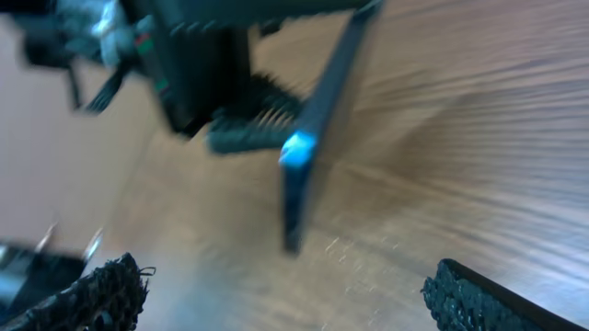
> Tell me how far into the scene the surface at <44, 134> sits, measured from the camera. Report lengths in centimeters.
Depth: 69.0 centimeters.
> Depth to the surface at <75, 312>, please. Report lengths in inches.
About 2.5 inches.
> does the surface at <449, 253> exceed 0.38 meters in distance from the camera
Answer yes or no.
No.
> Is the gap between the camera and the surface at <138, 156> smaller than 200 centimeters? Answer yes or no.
Yes.
